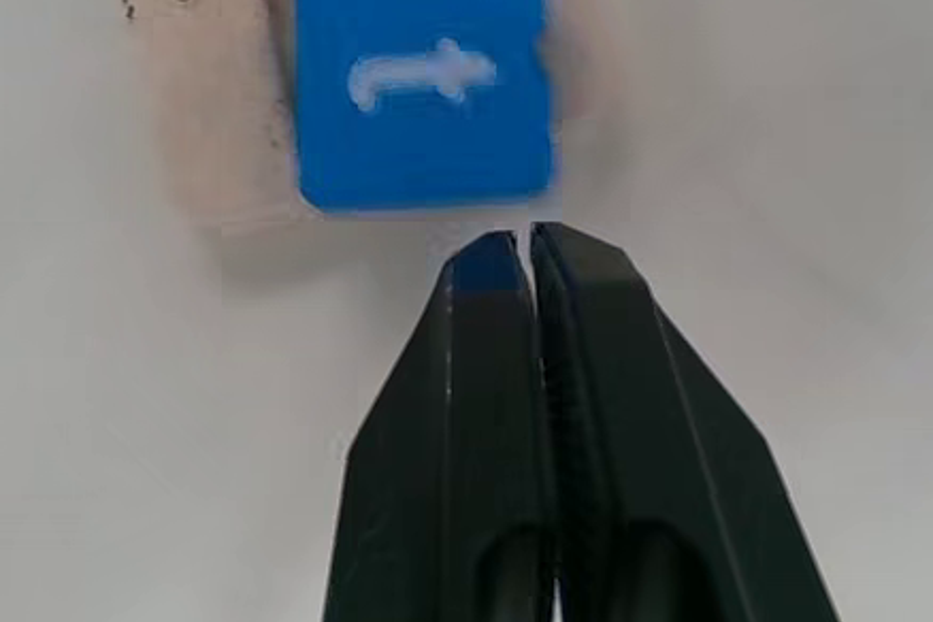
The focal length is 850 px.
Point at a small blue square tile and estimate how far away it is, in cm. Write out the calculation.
Location: (420, 75)
Edge pixels: (296, 90), (543, 73)
Size in the image = sqrt((543 - 296)^2 + (90 - 73)^2) = 248 px
True size: about 3.1 cm
Depth = focal length * true size / size in the image = 850 * 3.1 / 248 = 10.6 cm
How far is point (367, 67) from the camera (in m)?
0.10
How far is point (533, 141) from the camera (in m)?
0.10
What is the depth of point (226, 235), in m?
0.12
